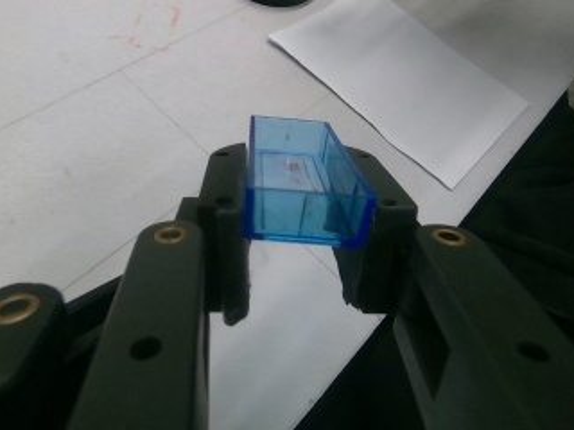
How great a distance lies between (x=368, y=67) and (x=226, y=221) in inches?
8.63

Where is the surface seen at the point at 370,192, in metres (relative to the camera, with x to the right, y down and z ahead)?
(0.018, -0.005, 0.087)

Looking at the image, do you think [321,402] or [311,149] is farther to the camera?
[321,402]

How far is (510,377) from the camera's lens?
50 millimetres

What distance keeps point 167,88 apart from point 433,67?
0.183 meters

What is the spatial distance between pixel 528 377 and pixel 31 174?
206 millimetres

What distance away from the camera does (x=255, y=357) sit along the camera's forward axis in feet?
0.540

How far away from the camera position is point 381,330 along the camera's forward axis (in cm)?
18.5

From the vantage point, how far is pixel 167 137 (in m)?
0.207

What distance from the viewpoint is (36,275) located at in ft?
0.523

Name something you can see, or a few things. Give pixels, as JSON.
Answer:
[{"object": "stamp cap", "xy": [305, 183]}]

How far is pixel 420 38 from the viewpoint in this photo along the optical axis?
0.954 feet

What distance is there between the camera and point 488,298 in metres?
0.064

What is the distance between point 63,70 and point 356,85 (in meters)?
0.176

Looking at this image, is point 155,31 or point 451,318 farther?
point 155,31

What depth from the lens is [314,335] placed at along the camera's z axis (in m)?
0.174

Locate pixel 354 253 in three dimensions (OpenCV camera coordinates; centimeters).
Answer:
(1.6, 0.9, 9.6)

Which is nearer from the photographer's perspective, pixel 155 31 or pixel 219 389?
pixel 219 389
